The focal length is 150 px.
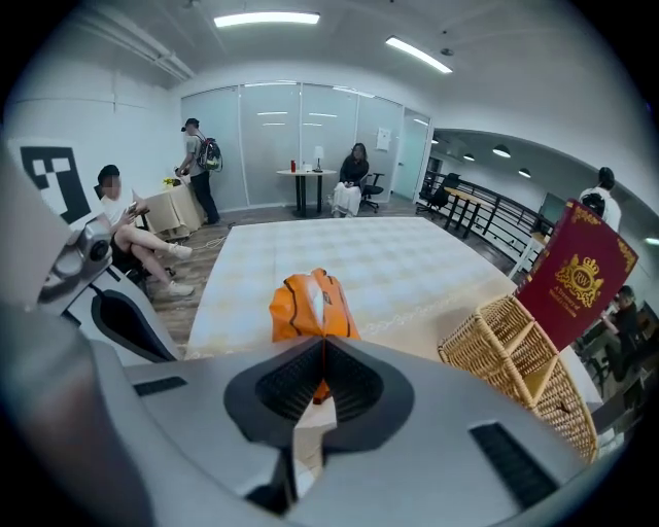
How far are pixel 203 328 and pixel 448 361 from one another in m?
0.335

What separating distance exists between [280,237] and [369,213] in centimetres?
263.8

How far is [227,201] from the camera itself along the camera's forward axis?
8.345 ft

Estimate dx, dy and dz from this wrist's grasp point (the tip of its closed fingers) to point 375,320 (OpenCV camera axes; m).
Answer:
(0.076, 0.031, 0.106)

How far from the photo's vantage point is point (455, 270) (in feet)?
1.055

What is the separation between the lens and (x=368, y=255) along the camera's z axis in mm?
346

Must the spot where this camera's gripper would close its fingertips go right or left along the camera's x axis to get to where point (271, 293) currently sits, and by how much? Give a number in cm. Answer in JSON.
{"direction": "left", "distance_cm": 8.4}

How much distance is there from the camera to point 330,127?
2.293 meters

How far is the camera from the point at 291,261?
311 millimetres

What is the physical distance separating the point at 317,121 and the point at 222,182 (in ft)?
6.615

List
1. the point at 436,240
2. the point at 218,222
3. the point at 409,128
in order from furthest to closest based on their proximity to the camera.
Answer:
the point at 409,128
the point at 218,222
the point at 436,240

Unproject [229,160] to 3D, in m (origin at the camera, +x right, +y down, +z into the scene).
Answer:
(-1.716, -1.788, 2.152)

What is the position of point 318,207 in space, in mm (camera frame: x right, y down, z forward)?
(-159, -976, 2655)

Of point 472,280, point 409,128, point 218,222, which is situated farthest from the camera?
point 409,128

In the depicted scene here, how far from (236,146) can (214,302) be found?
3084 millimetres

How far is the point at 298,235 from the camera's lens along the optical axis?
40.6cm

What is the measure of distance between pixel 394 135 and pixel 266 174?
2.795m

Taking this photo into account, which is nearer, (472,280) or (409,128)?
(472,280)

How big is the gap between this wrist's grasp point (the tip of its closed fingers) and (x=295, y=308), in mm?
34

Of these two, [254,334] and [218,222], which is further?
[218,222]

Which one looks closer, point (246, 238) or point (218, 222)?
point (246, 238)

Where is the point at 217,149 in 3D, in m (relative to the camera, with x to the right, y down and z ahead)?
(-1.684, -1.733, 1.775)

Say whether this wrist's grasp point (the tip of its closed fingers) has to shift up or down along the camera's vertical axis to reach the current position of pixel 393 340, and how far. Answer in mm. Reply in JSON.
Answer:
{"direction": "down", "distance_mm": 52}

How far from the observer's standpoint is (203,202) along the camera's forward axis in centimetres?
199.0

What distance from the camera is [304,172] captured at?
2.111m

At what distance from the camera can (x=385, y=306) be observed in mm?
235
